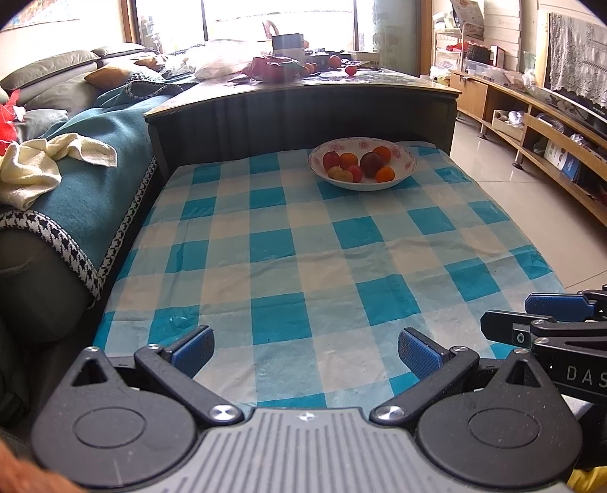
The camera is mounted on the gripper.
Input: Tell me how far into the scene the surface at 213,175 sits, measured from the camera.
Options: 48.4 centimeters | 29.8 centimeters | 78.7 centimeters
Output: 48.4 centimeters
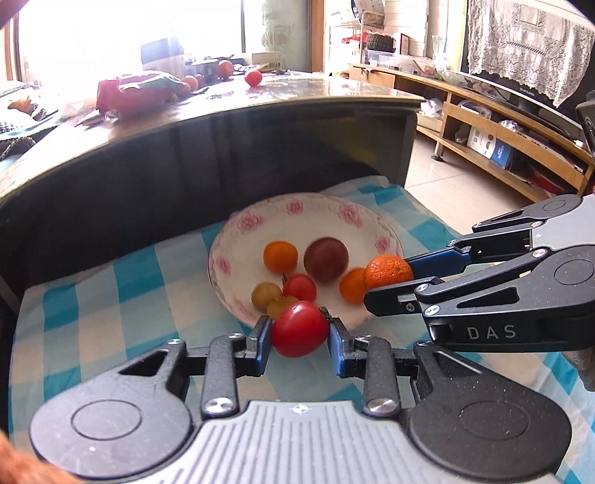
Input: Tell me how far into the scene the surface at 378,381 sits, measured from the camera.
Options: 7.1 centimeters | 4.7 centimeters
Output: 7.1 centimeters
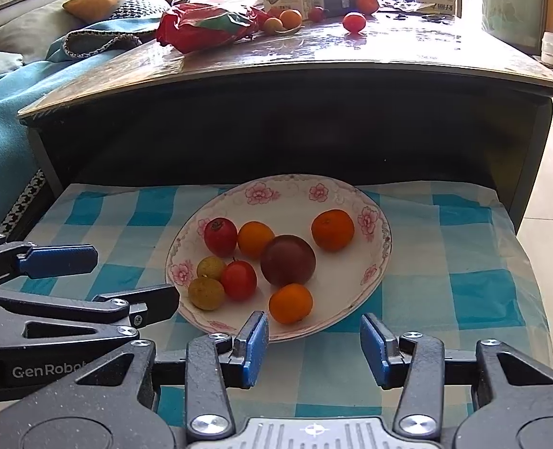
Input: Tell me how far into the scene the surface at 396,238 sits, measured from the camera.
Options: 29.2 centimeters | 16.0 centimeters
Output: 29.2 centimeters
